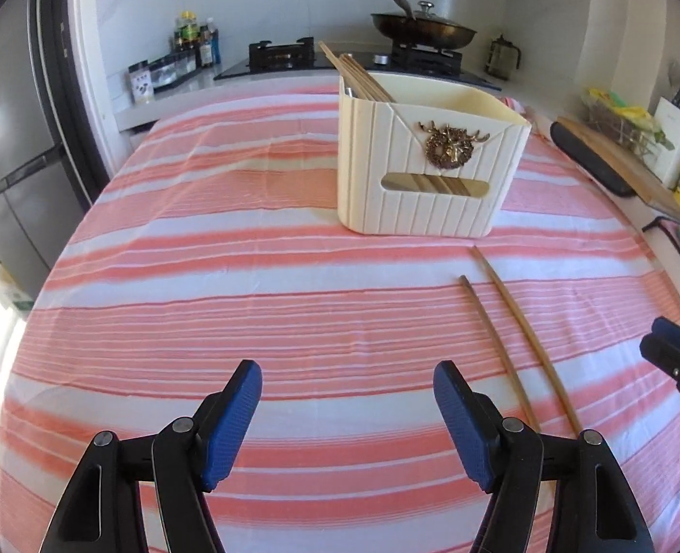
depth from camera for the point at <504, 415>
Report lengths in cm. Round it. Say it as you would aloud.

sixteen centimetres

Looking at this photo, is the point at <153, 72> farther from the camera than the point at <543, 377>? True or false?

true

What's the camera depth reading for the point at <248, 531>, in cm? Round it. Say it as you would aloud.

eleven centimetres

How far away does the point at <322, 348> sit from the point where this was shot, in cm? Round it. Say it as you would aloud.

twenty centimetres

Distance of the point at <543, 377> relative to the point at <504, 415>, in cm? Round it. Say it as you would aloud.

five centimetres

Which is farther from the spot the photo was taken from, the point at <323, 359> or the point at <235, 211>?

the point at <235, 211>

